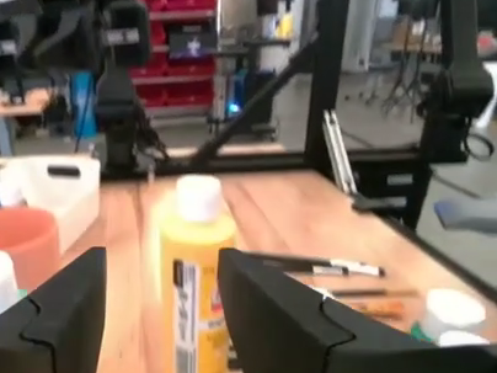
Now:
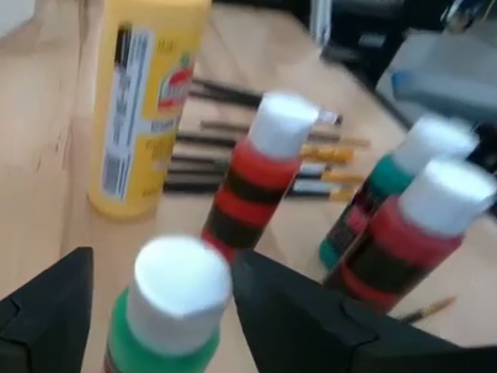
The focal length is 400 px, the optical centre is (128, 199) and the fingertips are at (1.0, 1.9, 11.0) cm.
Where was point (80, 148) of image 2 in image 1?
[152, 335]
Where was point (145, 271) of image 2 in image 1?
out of view
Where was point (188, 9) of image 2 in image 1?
[221, 243]
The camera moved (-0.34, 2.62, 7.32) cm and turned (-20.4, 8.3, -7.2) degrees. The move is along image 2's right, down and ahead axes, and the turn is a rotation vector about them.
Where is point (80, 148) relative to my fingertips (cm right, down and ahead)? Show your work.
In image 1: (152, 335)
Lens distortion: small
Corrected for the turn = (152, 335) rotated by (20.4, -8.3, 7.2) degrees = (86, 186)
Shift in y = 186 - 148 = 38 px
Pixels from centre = 186 - 199 = -13 px
Depth = (focal length * move down - pixels from centre * move ahead) / shift = (400 * 2.62 - (-13) * 7.32) / 38 = (1048 - (-95.16)) / 38 = 1143.16 / 38 = 30.1 cm
Right of the camera = (x - centre x) * depth / focal length = (80 - 128) * 30.1 / 400 = -3.6 cm
Down from the camera = (y - centre y) * depth / focal length = (148 - 199) * 30.1 / 400 = -3.8 cm
From the fingertips = (right, down, depth) - fingertips = (-3.6, -3.8, 30.1) - (1.0, 1.9, 11.0) = (-4.6, -5.7, 19.1) cm
Would the fingertips close on that exact spot? no
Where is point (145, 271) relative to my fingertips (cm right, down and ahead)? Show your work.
In image 1: out of view, so can't triangulate
Estimated depth ~ 10.6 cm
Right of the camera = (x - centre x) * depth / focal length = (145 - 128) * 10.6 / 400 = 0.5 cm
Down from the camera = (y - centre y) * depth / focal length = (271 - 199) * 10.6 / 400 = 1.9 cm
From the fingertips = (right, down, depth) - fingertips = (0.5, 1.9, 10.6) - (1.0, 1.9, 11.0) = (-0.5, 0.0, -0.4) cm
Would the fingertips close on that exact spot? yes
